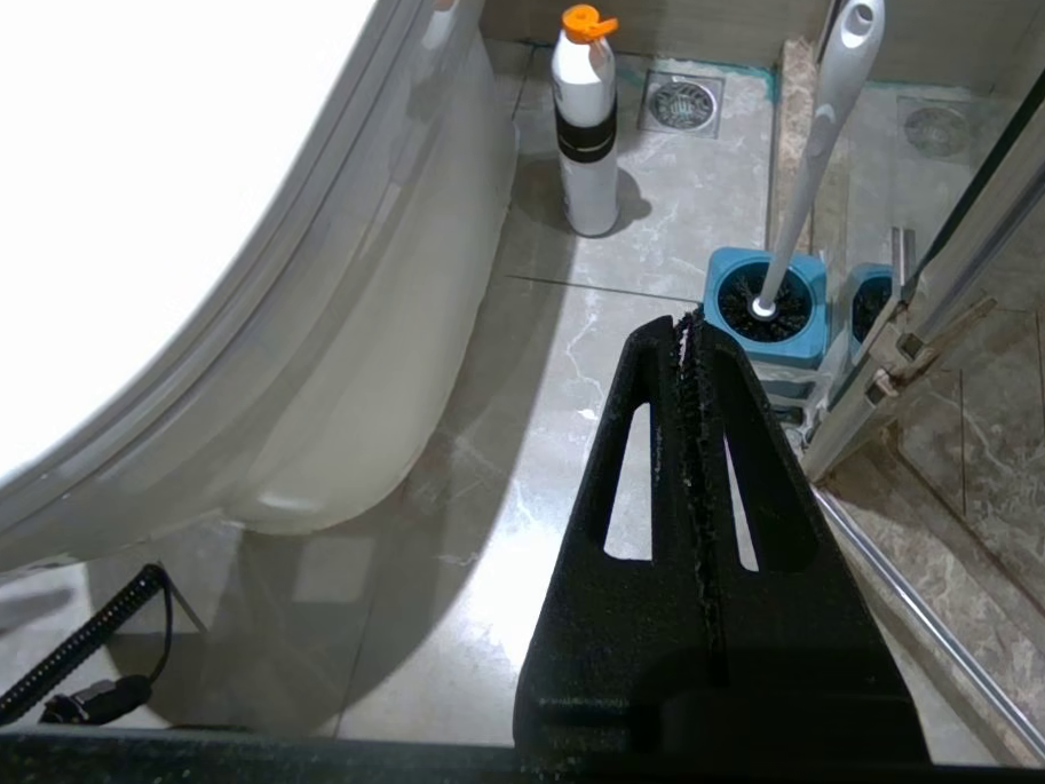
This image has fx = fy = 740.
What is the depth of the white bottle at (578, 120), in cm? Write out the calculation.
Real span ≈ 5.5 cm
Opposite edges: (557, 120), (616, 120)
Span in pixels = 616 - 557 = 59 px
Depth = focal length · real span / span in pixels = 740 · 5.5 / 59 = 69.0 cm
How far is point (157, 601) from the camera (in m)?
0.684
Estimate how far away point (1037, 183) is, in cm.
29.9
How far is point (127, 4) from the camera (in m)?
0.380
